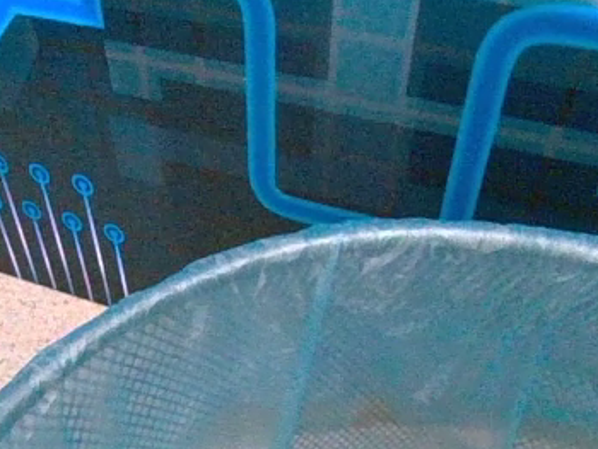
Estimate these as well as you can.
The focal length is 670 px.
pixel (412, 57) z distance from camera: 12.9 inches.
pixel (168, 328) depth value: 6.9 inches.
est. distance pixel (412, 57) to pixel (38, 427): 9.7 inches.
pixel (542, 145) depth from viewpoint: 13.0 inches.
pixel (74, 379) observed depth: 6.3 inches.
